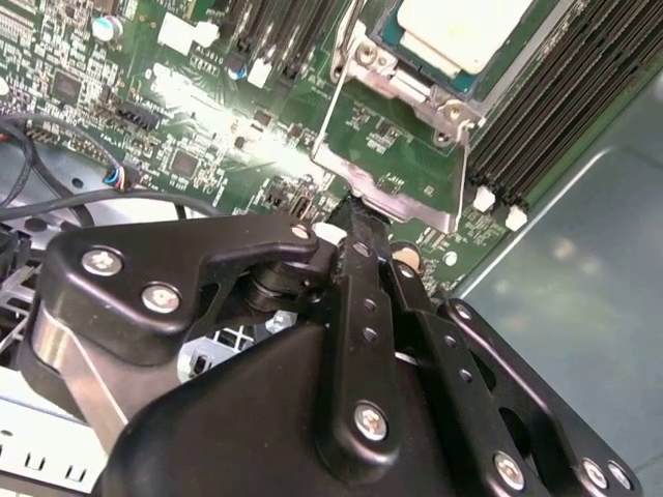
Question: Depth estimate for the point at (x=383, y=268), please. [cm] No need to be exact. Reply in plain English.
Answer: Roughly 13 cm.

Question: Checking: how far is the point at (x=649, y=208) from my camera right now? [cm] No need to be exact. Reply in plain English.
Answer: The camera is 16 cm from the point at (x=649, y=208).

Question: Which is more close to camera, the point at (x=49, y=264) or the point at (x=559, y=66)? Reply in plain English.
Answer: The closer one is the point at (x=49, y=264).

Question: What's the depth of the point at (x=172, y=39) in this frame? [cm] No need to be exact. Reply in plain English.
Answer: That's 17 cm.

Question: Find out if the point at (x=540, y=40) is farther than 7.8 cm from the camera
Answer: yes

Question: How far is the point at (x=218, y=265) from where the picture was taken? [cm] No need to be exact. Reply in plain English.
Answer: 9 cm from the camera.

